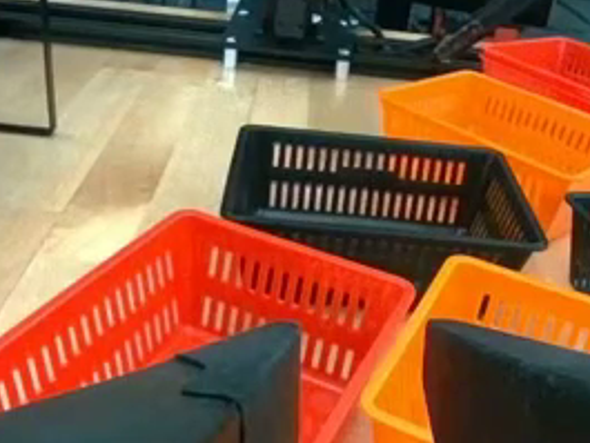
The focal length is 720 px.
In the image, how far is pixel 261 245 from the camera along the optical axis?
32.5 cm

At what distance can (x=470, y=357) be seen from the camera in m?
0.09

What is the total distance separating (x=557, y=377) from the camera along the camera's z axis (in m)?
0.07

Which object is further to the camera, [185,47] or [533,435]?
[185,47]

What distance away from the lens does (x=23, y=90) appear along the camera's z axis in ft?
1.94

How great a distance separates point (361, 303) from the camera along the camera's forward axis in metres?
0.32

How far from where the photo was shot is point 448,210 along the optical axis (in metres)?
0.43

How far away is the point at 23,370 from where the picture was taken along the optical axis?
25.8 cm

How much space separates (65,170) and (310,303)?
254 mm

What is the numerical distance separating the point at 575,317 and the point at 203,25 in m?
0.50

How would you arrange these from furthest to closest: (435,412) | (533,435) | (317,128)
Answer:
1. (317,128)
2. (435,412)
3. (533,435)

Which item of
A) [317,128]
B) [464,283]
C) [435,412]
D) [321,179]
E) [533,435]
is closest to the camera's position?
[533,435]

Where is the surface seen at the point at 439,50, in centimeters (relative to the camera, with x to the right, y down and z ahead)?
(13.7, -16.2, 68.5)

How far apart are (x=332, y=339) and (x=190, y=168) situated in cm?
23.8

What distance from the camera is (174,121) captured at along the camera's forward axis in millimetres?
599

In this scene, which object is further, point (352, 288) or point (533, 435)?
point (352, 288)

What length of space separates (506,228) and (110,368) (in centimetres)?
21.4

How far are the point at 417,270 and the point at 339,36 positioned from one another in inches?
15.14

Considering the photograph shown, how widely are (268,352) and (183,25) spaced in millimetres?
661

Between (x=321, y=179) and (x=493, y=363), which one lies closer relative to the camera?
(x=493, y=363)

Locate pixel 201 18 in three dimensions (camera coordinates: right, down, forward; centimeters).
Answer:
(-9.4, -20.4, 73.0)

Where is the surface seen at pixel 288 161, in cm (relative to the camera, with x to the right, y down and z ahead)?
(-0.4, -3.5, 42.7)

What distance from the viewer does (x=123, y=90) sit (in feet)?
2.13
